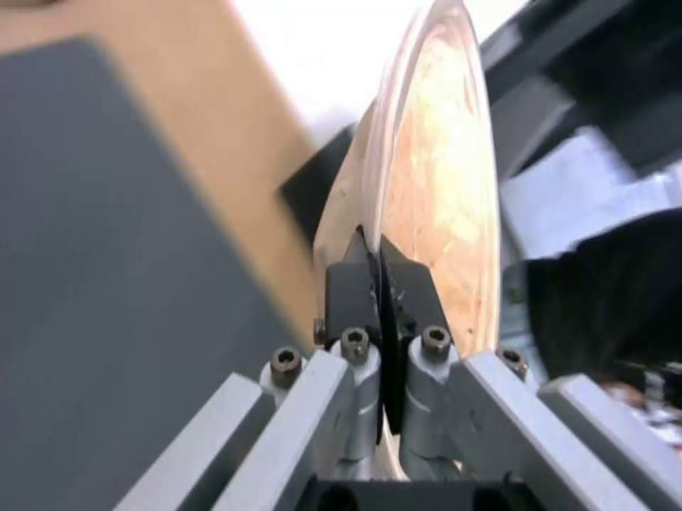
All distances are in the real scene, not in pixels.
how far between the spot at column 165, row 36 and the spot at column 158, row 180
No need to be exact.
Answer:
~18 cm.
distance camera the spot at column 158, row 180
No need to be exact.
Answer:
~37 cm.
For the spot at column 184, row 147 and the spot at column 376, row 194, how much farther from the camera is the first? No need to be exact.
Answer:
~27 cm.
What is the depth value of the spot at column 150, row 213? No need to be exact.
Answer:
~35 cm.
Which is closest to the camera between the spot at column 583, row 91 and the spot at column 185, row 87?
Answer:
The spot at column 185, row 87.
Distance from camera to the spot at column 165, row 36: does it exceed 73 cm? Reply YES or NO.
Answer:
NO.
